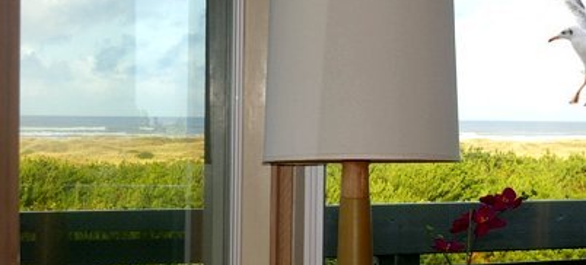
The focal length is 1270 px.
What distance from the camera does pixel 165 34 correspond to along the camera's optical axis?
3211mm

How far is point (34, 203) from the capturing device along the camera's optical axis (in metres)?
2.80

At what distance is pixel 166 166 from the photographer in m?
3.24

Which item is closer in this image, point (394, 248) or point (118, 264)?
point (118, 264)

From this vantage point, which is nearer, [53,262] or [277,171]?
[53,262]

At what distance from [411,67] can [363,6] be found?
0.14 meters

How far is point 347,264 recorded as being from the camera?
2.50 metres

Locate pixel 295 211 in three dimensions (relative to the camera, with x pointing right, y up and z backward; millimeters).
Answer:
(5, -222, -3582)

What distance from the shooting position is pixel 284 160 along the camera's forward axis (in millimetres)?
2416

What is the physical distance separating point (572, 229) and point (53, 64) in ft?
5.86

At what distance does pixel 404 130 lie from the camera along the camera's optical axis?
2309 millimetres

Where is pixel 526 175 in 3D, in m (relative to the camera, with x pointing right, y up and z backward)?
(0.69, -0.13, -3.84)

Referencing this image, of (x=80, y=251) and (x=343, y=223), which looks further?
(x=80, y=251)

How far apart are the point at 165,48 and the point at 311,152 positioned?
983 millimetres

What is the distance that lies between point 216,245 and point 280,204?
0.71 ft

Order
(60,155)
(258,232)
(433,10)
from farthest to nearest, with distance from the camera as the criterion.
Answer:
1. (258,232)
2. (60,155)
3. (433,10)

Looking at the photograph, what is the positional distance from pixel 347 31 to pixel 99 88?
34.1 inches

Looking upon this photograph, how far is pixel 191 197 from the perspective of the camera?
11.0ft

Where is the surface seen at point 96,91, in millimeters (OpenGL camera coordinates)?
(-457, 97, -2948)

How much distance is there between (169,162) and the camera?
10.7 ft

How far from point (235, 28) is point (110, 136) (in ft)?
1.99

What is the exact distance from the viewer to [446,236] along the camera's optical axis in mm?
3861

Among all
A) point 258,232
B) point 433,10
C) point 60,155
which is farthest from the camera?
point 258,232
